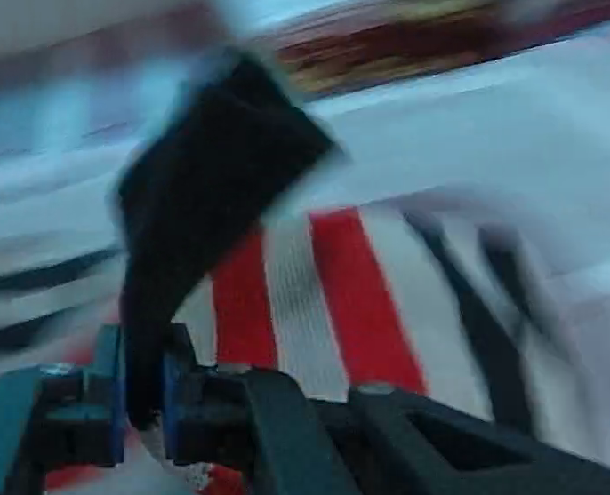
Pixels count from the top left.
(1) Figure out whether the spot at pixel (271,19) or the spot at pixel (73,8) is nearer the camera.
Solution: The spot at pixel (271,19)
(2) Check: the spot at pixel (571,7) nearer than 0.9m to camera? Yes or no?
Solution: No
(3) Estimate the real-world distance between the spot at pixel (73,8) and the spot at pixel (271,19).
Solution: 0.77m
